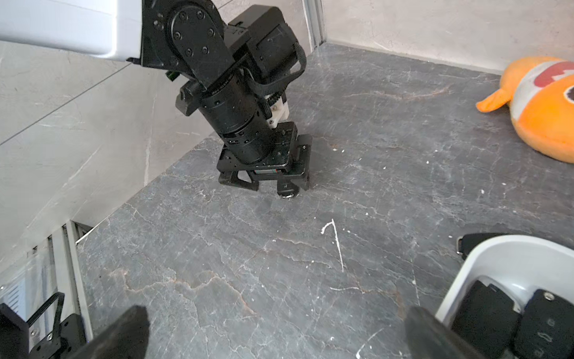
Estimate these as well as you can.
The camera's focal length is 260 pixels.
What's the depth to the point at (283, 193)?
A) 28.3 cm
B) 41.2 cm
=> B) 41.2 cm
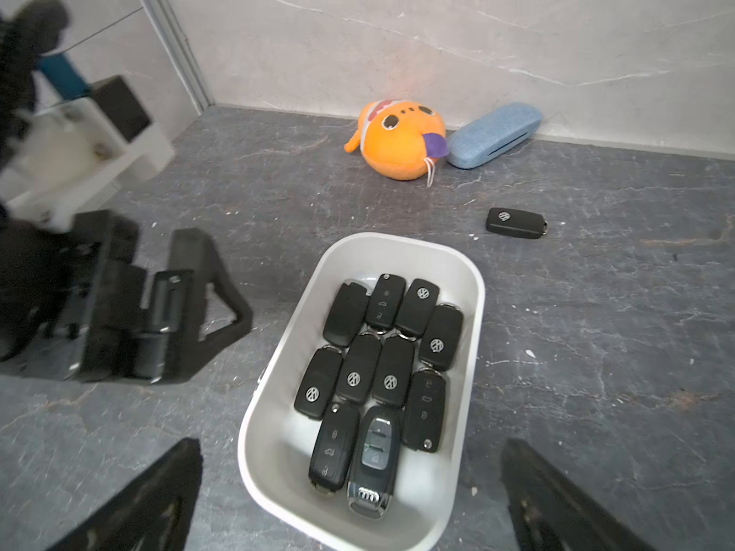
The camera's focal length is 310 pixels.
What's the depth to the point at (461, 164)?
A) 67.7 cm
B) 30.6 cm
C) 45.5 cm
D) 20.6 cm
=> C) 45.5 cm
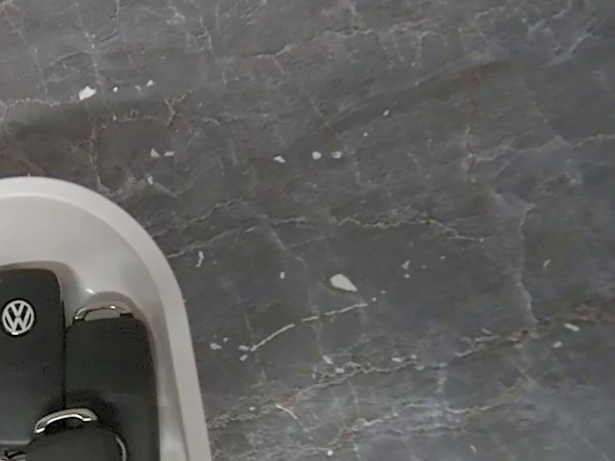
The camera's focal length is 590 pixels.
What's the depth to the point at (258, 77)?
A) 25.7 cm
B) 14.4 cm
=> A) 25.7 cm
